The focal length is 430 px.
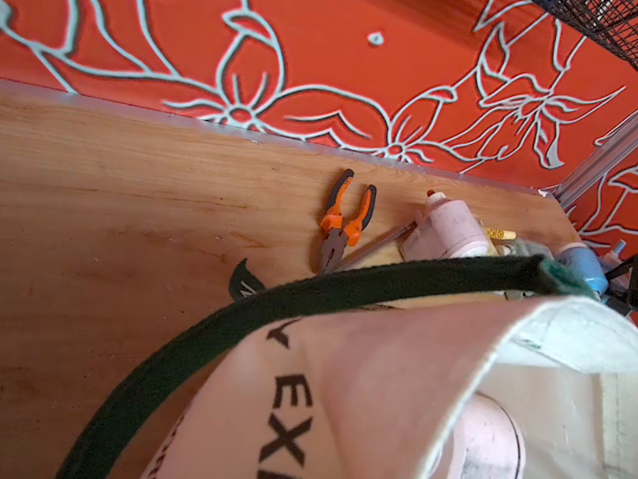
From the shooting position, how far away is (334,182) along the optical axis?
1.687 ft

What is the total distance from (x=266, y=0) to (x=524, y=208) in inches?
20.57

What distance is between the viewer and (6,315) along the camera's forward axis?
0.960 feet

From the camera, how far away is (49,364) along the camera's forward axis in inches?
11.24

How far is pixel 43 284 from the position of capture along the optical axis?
0.31 metres

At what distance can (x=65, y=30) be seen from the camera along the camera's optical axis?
400 millimetres

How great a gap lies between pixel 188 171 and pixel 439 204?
25.2 cm

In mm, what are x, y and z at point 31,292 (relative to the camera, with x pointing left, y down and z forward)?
(187, 34, 307)

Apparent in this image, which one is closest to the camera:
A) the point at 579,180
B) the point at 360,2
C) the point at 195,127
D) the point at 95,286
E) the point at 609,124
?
the point at 95,286

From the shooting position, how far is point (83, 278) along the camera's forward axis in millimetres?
326

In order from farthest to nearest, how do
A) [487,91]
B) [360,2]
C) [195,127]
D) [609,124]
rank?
[609,124]
[487,91]
[195,127]
[360,2]

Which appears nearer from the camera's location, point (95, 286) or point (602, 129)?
point (95, 286)

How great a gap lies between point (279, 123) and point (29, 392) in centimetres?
35.9

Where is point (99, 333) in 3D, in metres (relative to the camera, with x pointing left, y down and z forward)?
(0.146, 0.061, 0.308)

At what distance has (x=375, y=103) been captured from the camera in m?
0.55

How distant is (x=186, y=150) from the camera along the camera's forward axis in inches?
17.40

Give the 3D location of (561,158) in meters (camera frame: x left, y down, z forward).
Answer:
(-0.456, -0.142, 0.754)

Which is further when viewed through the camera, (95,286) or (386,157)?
(386,157)

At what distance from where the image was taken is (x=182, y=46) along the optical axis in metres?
0.43

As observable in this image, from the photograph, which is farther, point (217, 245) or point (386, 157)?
point (386, 157)

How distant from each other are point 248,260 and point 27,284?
0.514 ft

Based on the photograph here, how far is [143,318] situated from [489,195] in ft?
1.82

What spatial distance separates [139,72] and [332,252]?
24.5 centimetres
